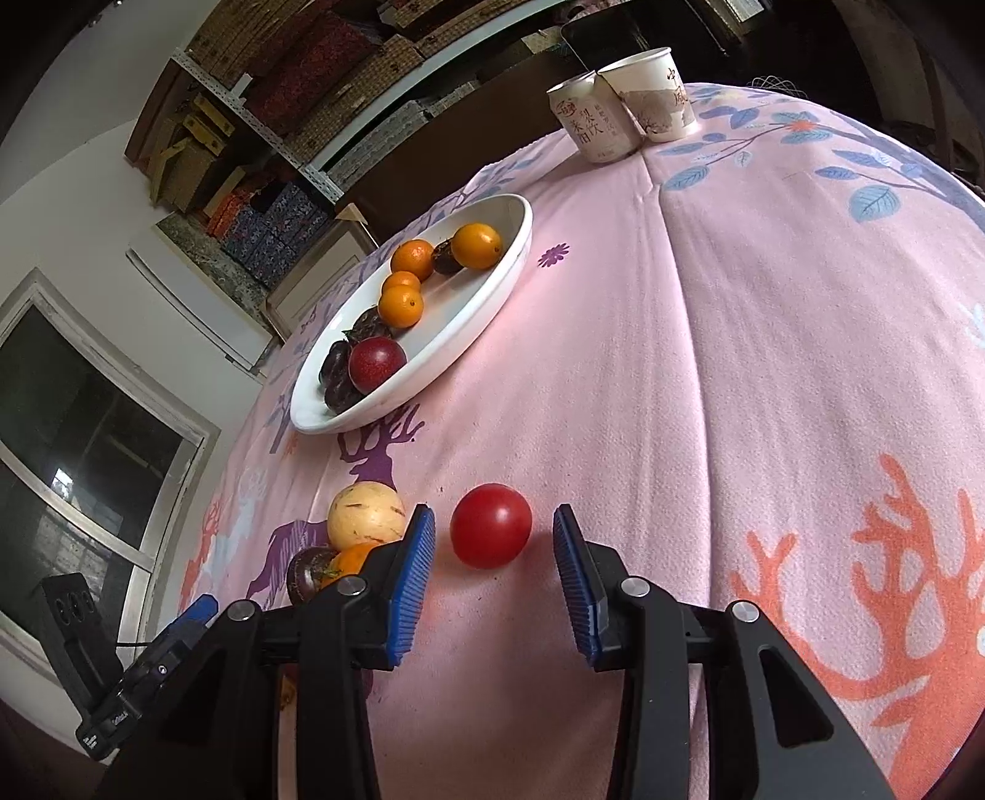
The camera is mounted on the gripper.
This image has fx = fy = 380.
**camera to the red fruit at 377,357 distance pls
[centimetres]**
22.4 cm.

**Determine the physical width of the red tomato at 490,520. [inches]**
1.1 in.

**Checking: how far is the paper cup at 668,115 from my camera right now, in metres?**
0.220 m.

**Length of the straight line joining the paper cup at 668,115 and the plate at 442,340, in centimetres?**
28.3 cm.

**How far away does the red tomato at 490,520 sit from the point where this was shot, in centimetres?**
12.3 cm.

